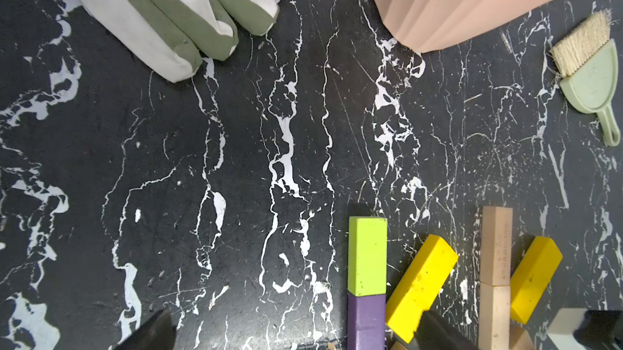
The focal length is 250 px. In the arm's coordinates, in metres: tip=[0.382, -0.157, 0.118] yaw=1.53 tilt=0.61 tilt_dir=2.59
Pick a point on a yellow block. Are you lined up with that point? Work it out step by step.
Yellow block: pixel (412, 297)
Where the gripper would land, going straight down: (256, 259)
Error right in the picture ~ 0.137 m
Error up in the picture ~ -0.038 m
Picture right, in the arm's axes = (cos(yaw), sin(yaw)) = (cos(1.53), sin(1.53)) = (0.041, 0.999)
Picture up, in the arm's axes = (-sin(yaw), cos(yaw)) = (-0.999, 0.041)
Move = error right * picture right + error up * picture up = 0.137 * (0.041, 0.999) + (-0.038) * (-0.999, 0.041) = (0.044, 0.135) m
Goal = tip + move = (0.382, -0.157) + (0.044, 0.135) = (0.426, -0.022) m
Distance to move = sqrt(0.044**2 + 0.135**2) = 0.142 m
Lined up (within 0.02 m)? 0.142 >= 0.02, so no
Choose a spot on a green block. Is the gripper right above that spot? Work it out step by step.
Green block: pixel (368, 228)
Where the gripper would land, going straight down: (256, 259)
Error right in the picture ~ 0.091 m
Error up in the picture ~ 0.021 m
Picture right, in the arm's axes = (cos(yaw), sin(yaw)) = (cos(1.53), sin(1.53)) = (0.041, 0.999)
Picture up, in the arm's axes = (-sin(yaw), cos(yaw)) = (-0.999, 0.041)
Move = error right * picture right + error up * picture up = 0.091 * (0.041, 0.999) + 0.021 * (-0.999, 0.041) = (-0.017, 0.092) m
Goal = tip + move = (0.382, -0.157) + (-0.017, 0.092) = (0.365, -0.065) m
Distance to move = sqrt((-0.017)**2 + 0.092**2) = 0.094 m
Lined up (within 0.02 m)? 0.094 >= 0.02, so no
